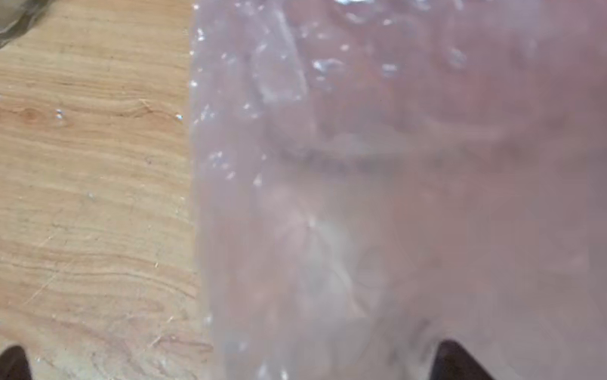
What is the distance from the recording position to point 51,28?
21.4 centimetres

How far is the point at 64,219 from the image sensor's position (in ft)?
0.707

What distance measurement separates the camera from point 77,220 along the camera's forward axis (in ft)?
0.703

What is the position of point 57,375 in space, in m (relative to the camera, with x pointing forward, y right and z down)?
(0.218, -0.104, 0.071)

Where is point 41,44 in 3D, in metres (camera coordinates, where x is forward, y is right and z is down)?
(0.216, -0.122, -0.062)

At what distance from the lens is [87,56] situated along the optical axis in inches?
8.31

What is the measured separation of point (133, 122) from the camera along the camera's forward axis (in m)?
0.208

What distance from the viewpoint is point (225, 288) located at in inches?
7.96

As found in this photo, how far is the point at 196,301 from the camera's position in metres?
0.206

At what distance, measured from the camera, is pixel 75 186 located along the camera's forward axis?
21.4cm

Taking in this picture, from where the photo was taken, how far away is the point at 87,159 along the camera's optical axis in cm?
21.3
